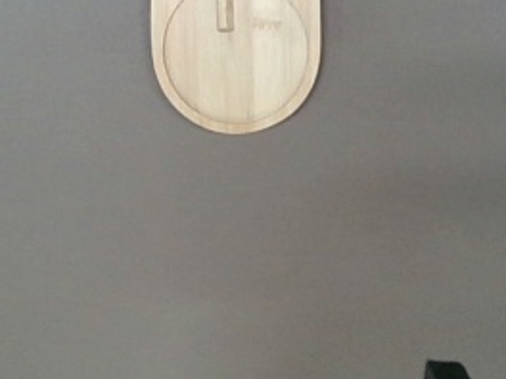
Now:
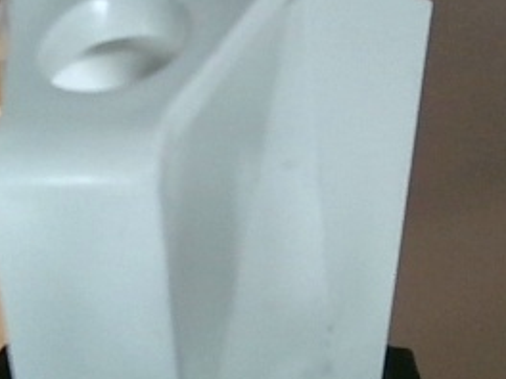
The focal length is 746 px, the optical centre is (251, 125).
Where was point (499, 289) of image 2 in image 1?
[498, 145]
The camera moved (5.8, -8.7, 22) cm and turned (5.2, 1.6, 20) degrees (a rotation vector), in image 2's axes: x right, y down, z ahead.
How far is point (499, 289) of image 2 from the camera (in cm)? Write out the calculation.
Same point in image 1: (498, 145)
Lens distortion: small
With the camera's turn undone = (498, 145) rotated by (-5.2, -1.6, -20) degrees = (479, 129)
Parallax in y = 129 - 289 = -160 px
Pixels from centre = 129 - 125 = 4 px
Depth = (focal length * move down - pixels from centre * move ahead) / parallax = (746 * (-8.7) - 4 * 22) / (-160) = (-6490.2 - 88) / (-160) = -6578.2 / (-160) = 41.1 cm
